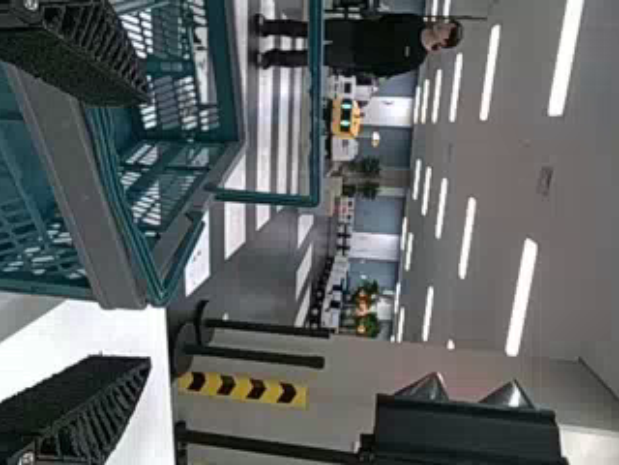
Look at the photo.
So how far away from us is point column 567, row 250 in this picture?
331.0 centimeters
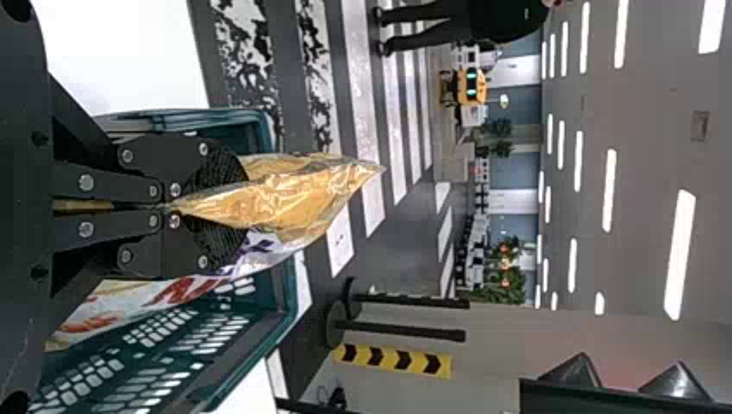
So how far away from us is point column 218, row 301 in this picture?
38.9 centimeters
